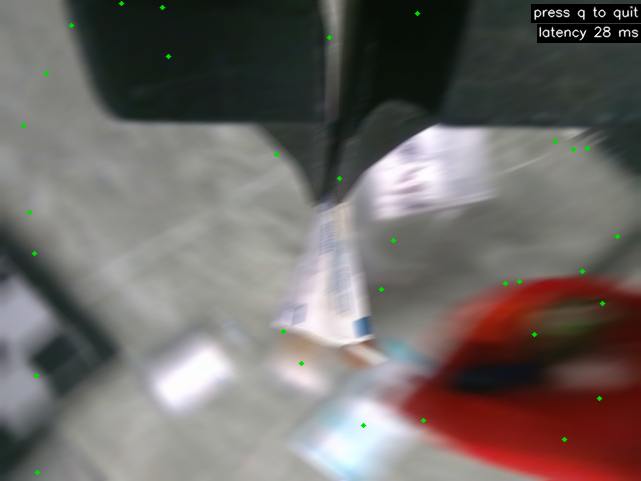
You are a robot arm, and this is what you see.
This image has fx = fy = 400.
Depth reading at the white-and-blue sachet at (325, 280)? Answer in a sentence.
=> That's 130 mm.
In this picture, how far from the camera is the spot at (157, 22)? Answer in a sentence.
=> It's 29 mm away.
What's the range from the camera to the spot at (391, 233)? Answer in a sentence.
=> The spot at (391, 233) sits about 307 mm away.
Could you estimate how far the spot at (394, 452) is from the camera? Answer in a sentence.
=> That's 311 mm.
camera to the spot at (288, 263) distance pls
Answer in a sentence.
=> The depth is 298 mm.
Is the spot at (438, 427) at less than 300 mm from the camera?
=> Yes.
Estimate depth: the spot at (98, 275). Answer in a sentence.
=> That's 283 mm.
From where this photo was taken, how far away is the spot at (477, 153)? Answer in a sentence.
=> The camera is 312 mm from the spot at (477, 153).
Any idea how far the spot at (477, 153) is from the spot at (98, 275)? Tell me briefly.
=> Somewhere around 302 mm.
